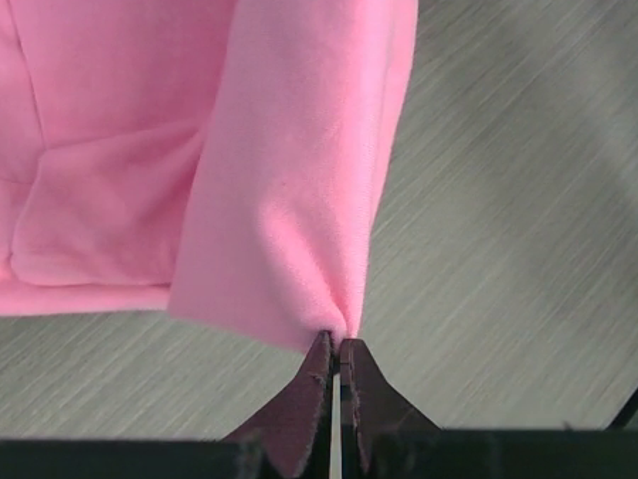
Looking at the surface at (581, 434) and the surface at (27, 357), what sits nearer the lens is the surface at (581, 434).
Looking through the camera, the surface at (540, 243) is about 0.404 m away.
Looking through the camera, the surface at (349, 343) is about 0.136 m away.
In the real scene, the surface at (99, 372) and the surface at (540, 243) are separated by 0.307 m, point to point.
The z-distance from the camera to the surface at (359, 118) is 0.172 m.
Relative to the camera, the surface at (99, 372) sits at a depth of 0.277 m.
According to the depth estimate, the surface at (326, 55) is 0.177 m from the camera.
